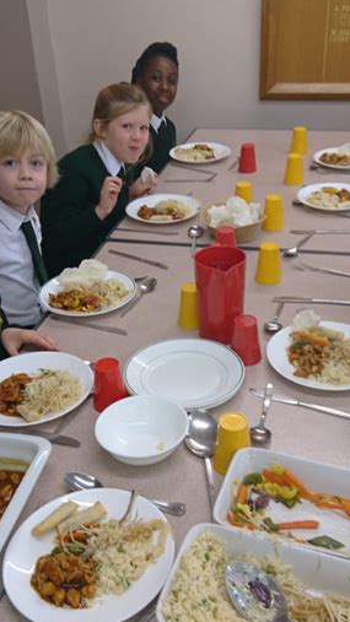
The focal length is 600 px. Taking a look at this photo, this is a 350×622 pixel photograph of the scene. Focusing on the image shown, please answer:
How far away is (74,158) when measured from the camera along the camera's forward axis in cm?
266

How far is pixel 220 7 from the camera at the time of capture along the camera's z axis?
3732 millimetres

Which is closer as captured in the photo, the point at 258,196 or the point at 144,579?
the point at 144,579

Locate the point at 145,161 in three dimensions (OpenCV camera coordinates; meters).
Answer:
(-0.16, -0.80, 3.29)

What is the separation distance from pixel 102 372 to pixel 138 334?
0.35m

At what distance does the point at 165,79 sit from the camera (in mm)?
3387

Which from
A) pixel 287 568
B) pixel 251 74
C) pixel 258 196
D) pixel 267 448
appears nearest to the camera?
pixel 287 568

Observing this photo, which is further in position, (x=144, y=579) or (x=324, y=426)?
(x=324, y=426)

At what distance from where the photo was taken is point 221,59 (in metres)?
3.86

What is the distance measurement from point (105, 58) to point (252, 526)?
3.69m

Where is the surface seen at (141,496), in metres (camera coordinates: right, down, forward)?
(-0.06, 0.35, 1.12)

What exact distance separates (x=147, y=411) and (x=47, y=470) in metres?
0.24

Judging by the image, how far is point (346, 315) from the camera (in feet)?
5.61

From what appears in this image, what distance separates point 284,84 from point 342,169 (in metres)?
1.23

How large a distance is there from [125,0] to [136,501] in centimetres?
361

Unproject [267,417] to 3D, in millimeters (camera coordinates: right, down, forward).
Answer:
(205, 238, 1334)

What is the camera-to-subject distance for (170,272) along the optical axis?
2.03 m

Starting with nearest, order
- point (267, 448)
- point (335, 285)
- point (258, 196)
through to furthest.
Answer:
point (267, 448), point (335, 285), point (258, 196)

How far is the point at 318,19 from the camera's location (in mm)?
3620

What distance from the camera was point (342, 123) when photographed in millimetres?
3849

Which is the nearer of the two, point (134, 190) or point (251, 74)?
point (134, 190)

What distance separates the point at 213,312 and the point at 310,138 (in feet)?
7.10

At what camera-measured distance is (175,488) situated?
3.80 feet
